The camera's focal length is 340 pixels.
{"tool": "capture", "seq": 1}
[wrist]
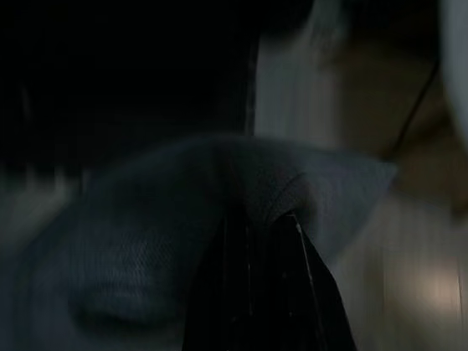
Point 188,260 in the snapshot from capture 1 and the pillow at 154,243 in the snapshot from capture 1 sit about 1.1 centimetres from each other.
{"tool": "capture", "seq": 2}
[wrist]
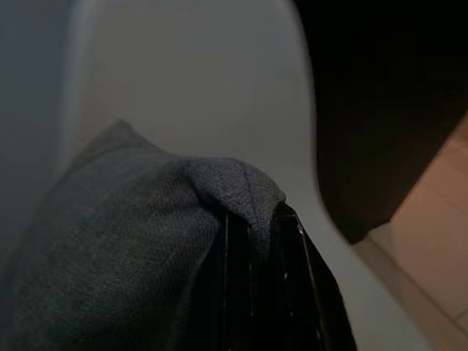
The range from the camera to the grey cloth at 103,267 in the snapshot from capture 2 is 9.8 centimetres.
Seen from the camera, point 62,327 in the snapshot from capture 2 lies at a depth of 9.4 centimetres.
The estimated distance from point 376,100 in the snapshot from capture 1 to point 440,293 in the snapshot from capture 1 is 48.6 centimetres.
